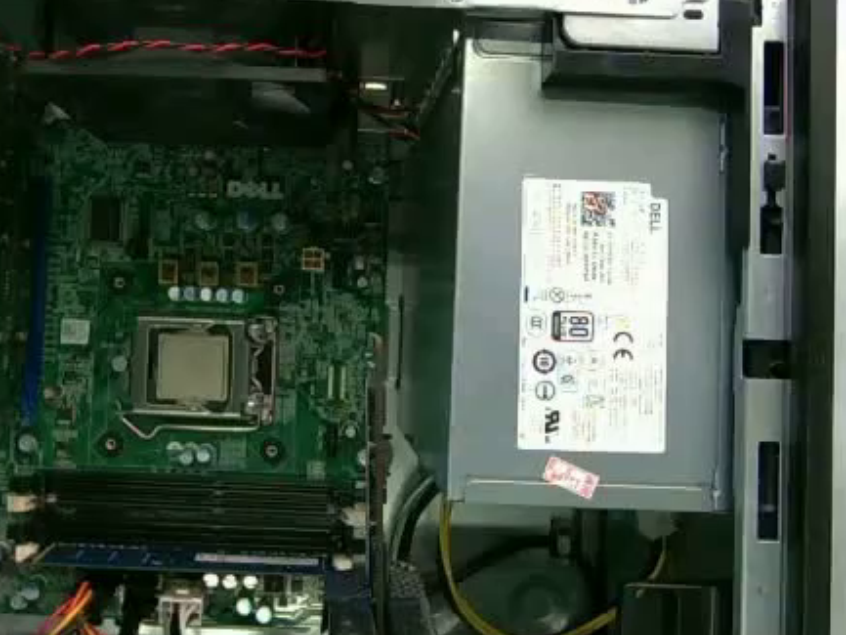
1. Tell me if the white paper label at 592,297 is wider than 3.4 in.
no
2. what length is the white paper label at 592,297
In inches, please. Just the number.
3.0
